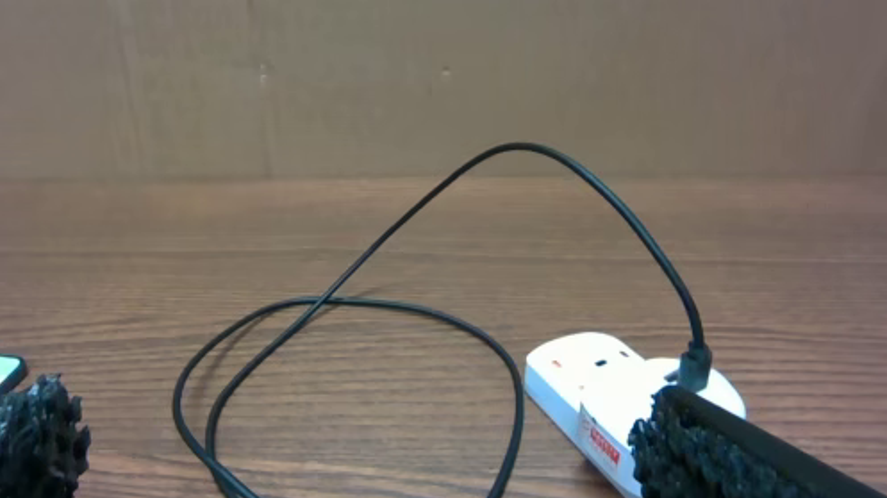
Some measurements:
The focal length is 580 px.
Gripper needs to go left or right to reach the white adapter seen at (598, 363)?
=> Right.
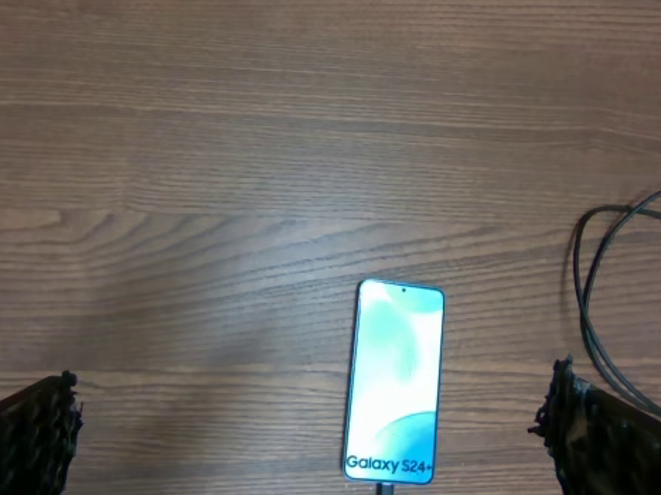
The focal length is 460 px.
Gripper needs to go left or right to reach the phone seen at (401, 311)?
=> Right.
